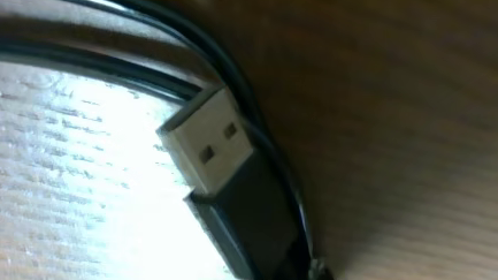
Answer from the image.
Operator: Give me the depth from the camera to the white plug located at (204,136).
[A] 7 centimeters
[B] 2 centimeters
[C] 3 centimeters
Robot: [A] 7 centimeters
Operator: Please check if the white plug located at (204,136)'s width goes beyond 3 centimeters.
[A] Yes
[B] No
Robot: [B] No
